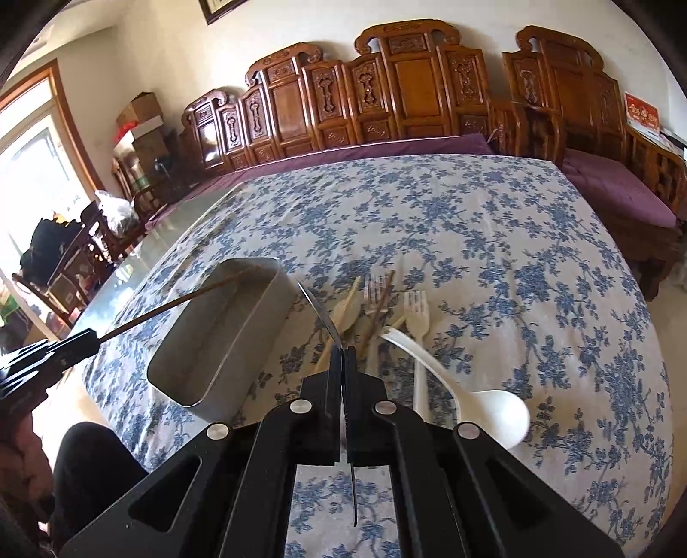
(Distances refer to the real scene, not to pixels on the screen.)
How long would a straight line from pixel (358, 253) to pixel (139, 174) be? about 209.2cm
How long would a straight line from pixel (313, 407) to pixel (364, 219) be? about 39.4cm
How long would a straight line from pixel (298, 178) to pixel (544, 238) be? about 60.5cm
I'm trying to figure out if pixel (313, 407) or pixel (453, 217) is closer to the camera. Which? pixel (313, 407)
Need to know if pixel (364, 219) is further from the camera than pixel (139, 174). no
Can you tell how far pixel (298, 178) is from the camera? about 67.4cm
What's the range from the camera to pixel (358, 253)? about 37.8cm
